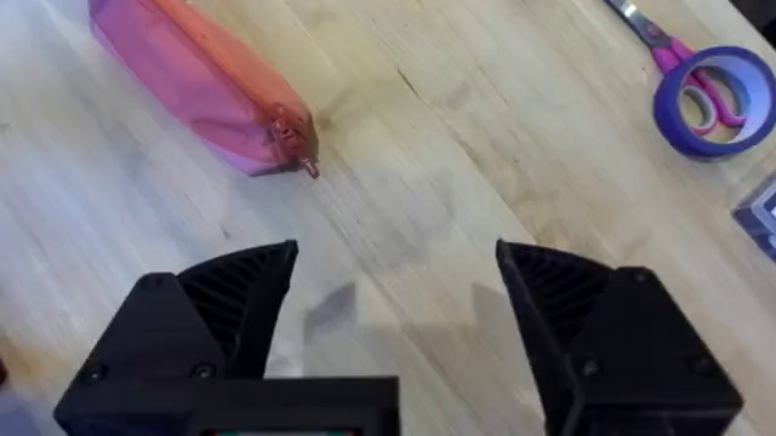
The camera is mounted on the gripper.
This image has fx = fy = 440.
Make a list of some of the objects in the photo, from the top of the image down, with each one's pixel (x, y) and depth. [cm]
1. pink scissors: [668, 52], 42.3 cm
2. blue tape roll: [753, 80], 39.9 cm
3. pink pencil case: [244, 110], 32.5 cm

